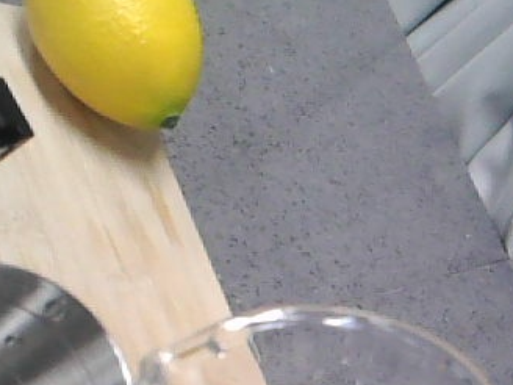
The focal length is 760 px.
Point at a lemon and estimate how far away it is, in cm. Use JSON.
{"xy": [110, 10], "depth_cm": 29.0}
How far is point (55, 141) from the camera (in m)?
0.313
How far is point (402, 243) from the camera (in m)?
0.506
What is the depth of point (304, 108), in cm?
48.6
